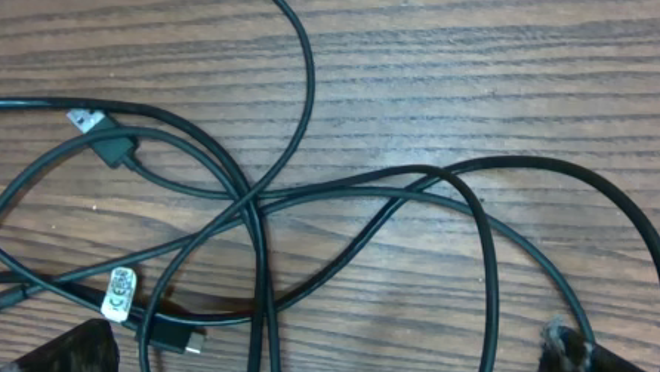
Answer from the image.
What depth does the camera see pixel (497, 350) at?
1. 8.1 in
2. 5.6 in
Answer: 1
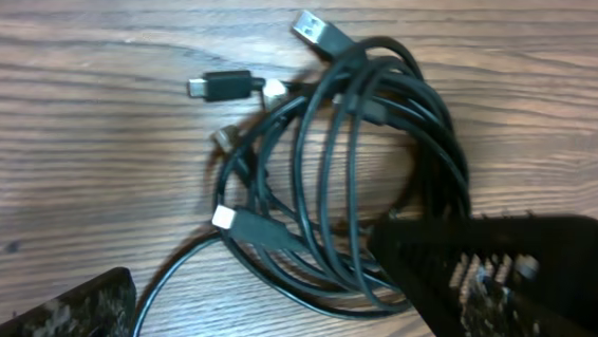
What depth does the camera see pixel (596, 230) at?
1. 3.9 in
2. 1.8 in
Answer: 1
